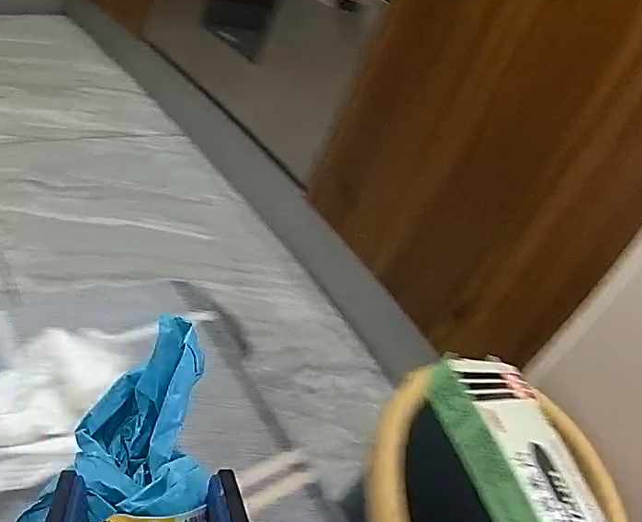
is there a blue glove here
(Y/N) Y
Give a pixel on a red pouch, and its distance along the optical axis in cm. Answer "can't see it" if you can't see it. can't see it
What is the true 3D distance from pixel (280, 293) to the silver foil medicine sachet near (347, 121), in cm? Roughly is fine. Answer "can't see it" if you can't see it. can't see it
